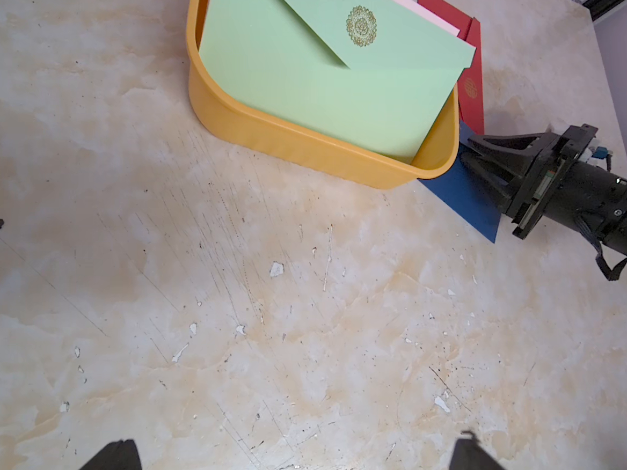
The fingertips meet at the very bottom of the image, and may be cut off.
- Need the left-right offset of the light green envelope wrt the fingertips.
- About 2 cm to the right.
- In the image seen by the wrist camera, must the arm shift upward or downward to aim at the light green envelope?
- Direction: up.
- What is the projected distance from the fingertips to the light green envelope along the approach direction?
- Approximately 26 cm.
